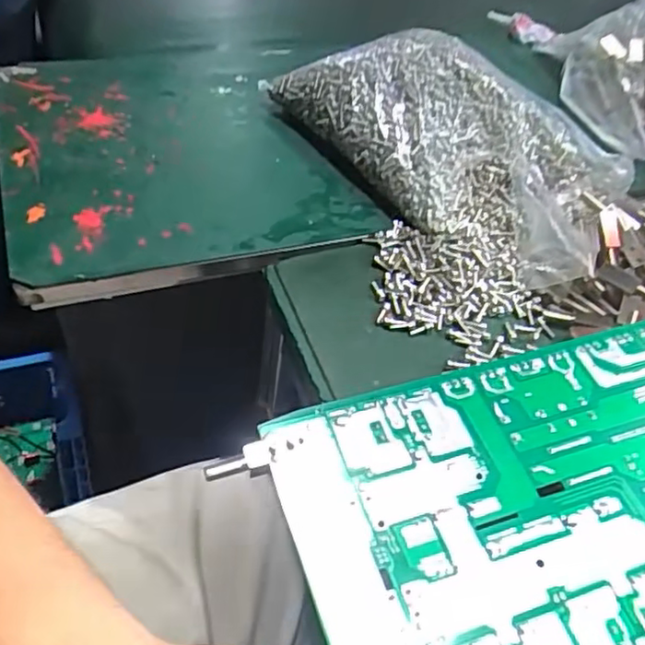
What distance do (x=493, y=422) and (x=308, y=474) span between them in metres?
0.109

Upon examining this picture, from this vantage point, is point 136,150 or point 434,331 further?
point 136,150

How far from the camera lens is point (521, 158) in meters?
0.534

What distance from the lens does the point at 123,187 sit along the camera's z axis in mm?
521

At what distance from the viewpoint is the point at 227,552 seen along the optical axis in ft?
1.620

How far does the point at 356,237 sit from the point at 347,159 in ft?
0.239

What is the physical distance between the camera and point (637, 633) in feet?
0.977

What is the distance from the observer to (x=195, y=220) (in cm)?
50.4

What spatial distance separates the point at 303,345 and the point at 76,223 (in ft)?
0.653

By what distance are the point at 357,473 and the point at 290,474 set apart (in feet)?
0.115

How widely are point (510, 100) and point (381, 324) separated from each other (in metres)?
0.229

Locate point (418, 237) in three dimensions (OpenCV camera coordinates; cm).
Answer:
(7.3, -6.5, 49.5)

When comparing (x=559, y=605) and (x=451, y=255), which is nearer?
(x=559, y=605)

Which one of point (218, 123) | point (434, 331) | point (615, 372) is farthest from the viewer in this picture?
point (218, 123)

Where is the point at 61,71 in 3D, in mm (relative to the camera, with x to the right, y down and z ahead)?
(-252, -242, 631)

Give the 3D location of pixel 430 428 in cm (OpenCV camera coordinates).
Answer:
(6.0, 5.9, 36.1)

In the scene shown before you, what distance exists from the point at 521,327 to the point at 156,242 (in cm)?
27.5

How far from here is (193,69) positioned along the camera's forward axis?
649mm

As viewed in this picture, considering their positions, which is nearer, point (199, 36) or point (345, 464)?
point (345, 464)

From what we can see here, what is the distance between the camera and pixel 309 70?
562 mm

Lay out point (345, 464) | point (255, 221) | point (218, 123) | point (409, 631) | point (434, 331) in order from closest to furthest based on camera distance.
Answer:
point (409, 631), point (345, 464), point (434, 331), point (255, 221), point (218, 123)

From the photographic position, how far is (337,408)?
365 millimetres

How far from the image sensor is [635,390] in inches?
15.00
